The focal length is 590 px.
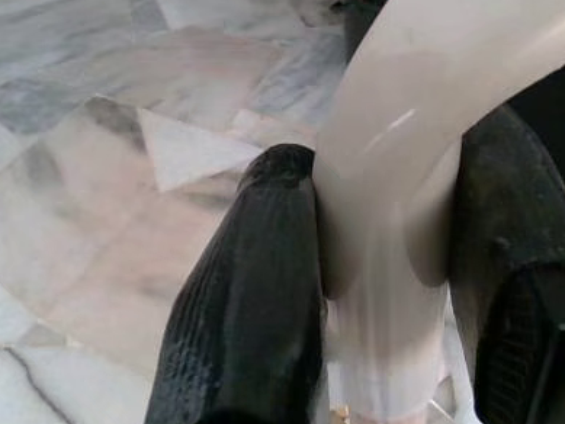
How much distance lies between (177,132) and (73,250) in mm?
326

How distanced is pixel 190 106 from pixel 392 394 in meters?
1.22

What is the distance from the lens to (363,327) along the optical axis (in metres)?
0.09

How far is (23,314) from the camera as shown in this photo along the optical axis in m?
0.98

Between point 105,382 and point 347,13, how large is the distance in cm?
73.5

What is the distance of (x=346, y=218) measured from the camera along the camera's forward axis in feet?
0.25

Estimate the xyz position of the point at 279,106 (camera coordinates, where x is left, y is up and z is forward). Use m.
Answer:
(0.005, 0.228, 1.265)

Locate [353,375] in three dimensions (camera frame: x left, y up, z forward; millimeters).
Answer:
(-13, -30, 111)

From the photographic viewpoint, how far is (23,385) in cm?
90.2

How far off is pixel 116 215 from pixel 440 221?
1070mm

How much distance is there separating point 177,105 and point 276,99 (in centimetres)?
21.5

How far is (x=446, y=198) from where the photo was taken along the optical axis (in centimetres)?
7.3

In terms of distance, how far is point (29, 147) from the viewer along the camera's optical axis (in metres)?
1.24

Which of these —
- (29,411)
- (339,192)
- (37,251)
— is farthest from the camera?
(37,251)

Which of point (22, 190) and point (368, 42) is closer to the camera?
point (368, 42)

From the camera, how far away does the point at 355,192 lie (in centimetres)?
7.2

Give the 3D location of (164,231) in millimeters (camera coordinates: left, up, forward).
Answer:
(206, -33, 1062)

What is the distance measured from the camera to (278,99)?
4.197 feet

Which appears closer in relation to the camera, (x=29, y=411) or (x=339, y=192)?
(x=339, y=192)

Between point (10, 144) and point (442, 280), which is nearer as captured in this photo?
point (442, 280)

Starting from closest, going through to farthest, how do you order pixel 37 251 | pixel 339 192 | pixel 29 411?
pixel 339 192, pixel 29 411, pixel 37 251

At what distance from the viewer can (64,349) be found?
0.93 m

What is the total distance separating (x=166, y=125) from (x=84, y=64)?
1.061ft
